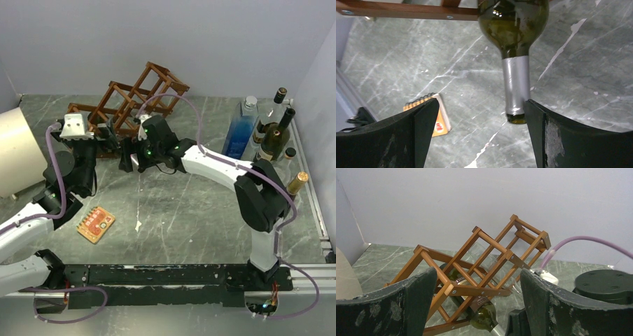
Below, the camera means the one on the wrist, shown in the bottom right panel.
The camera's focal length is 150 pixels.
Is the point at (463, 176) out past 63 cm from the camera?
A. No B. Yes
A.
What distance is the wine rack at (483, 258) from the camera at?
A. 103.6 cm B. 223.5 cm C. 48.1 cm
C.
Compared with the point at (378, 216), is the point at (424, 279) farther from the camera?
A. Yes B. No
B.
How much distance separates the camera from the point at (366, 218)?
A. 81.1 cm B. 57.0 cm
B.
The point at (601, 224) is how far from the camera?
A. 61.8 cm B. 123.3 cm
A.
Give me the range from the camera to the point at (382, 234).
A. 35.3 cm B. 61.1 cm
B.
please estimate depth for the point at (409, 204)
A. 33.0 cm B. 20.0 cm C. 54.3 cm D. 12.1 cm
C.
